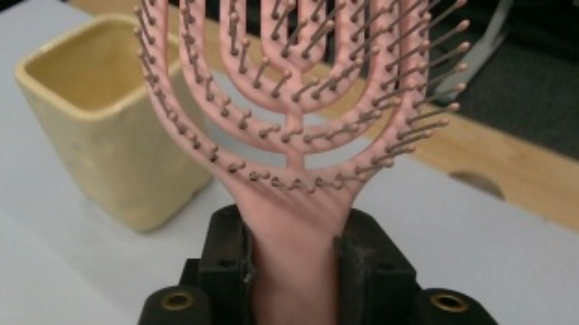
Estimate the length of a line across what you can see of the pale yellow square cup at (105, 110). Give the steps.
Real span ≈ 13.2 cm
Edge pixels: (67, 33), (162, 223)
Apparent span = √((162 - 67)² + (223 - 33)²) = 212 px
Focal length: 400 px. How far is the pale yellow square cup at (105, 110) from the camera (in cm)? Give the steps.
Distance = focal length × real span / apparent span = 400 × 13.2 / 212 = 24.9 cm
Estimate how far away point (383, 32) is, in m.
0.073
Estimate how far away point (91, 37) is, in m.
0.251
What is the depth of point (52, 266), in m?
0.277
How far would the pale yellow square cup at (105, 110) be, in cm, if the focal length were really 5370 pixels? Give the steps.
Distance = focal length × real span / apparent span = 5370 × 13.2 / 212 = 334.4 cm
